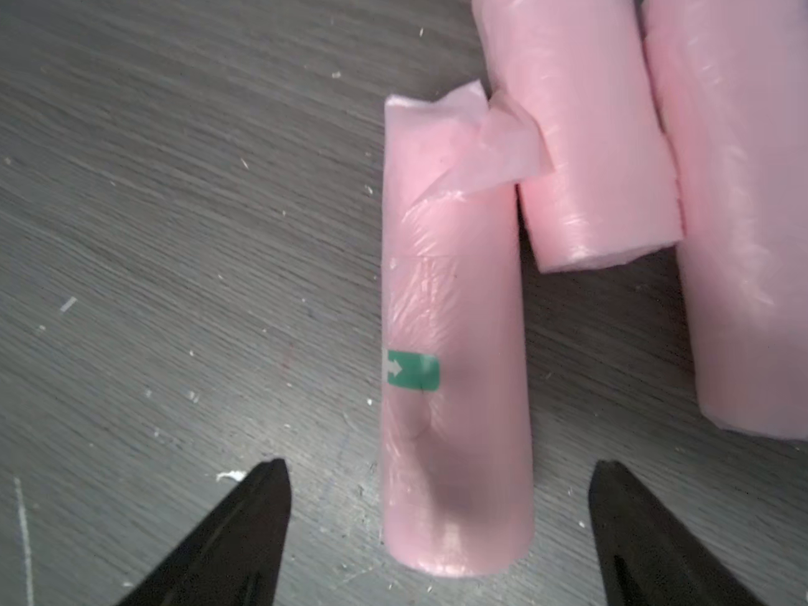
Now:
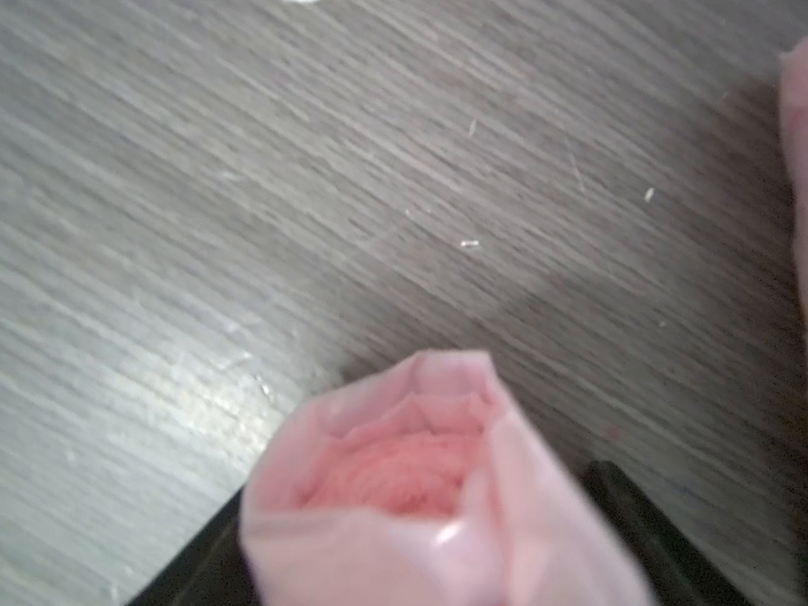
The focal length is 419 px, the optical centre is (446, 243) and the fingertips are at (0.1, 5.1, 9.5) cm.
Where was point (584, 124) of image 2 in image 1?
[385, 7]
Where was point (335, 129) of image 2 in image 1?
[270, 36]
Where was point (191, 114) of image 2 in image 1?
[206, 45]
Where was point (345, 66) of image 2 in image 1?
[273, 9]
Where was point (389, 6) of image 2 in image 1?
out of view
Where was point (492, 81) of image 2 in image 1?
out of view
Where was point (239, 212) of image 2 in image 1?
[229, 83]
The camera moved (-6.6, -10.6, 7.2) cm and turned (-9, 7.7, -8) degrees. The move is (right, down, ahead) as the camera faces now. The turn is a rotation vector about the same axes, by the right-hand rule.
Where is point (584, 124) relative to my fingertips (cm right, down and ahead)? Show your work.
Same point in image 1: (385, 7)
Lens distortion: small, but non-square pixels can throw off triangulation
Depth ≈ 9.3 cm
Right of the camera ≈ 3.1 cm
Down from the camera ≈ -2.5 cm
Offset = (right, down, depth) - fingertips = (3.1, -2.5, 9.3) - (0.1, 5.1, 9.5) = (3.0, -7.6, -0.2) cm
Between the fingers? no
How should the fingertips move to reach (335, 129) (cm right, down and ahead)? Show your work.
Same point in image 1: (270, 36)
Lens distortion: small, but non-square pixels can throw off triangulation
Depth ≈ 9.4 cm
Right of the camera = (x - centre x) · depth / focal length = (335 - 446) · 9.4 / 419 = -2.5 cm
Down from the camera = (y - centre y) · depth / focal length = (129 - 243) · 9.4 / 419 = -2.6 cm
Offset = (right, down, depth) - fingertips = (-2.5, -2.6, 9.4) - (0.1, 5.1, 9.5) = (-2.6, -7.7, -0.1) cm
Between the fingers? no
